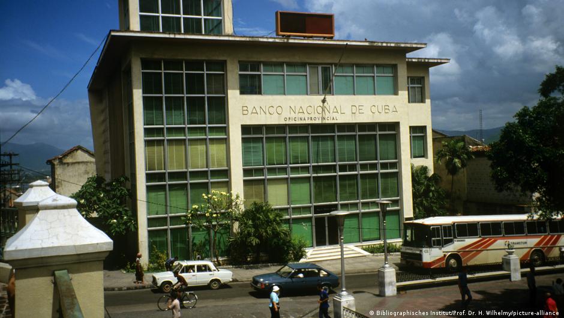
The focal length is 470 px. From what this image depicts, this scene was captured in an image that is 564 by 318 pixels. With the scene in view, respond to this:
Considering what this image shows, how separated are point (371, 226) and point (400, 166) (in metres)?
4.95

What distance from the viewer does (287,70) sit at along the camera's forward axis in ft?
104

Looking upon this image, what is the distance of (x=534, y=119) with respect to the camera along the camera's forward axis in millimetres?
19234

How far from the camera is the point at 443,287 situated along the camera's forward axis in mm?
24047

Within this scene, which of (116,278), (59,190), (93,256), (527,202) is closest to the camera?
(93,256)

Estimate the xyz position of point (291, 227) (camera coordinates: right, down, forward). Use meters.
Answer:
(0.63, 4.61, 31.92)

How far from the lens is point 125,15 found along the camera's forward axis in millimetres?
32031

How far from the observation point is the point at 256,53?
101 feet

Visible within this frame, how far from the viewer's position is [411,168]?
125ft

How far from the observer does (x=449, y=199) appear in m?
42.8

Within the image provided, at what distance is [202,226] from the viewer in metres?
28.2

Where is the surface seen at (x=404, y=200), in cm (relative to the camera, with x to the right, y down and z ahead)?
(896, 304, 3475)

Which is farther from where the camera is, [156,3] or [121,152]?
[121,152]

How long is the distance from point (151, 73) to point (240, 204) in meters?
9.71

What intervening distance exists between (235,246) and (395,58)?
1761cm

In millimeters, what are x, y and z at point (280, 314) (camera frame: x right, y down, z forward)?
(-62, 6422, 19578)

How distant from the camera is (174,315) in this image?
52.9 ft

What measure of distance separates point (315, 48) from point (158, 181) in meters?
13.6

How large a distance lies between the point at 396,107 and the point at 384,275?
16.2 meters

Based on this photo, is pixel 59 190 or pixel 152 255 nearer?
pixel 152 255

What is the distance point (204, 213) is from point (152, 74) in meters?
8.95

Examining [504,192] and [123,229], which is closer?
[123,229]

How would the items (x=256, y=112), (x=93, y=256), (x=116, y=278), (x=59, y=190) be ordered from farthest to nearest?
(x=59, y=190) > (x=256, y=112) > (x=116, y=278) > (x=93, y=256)
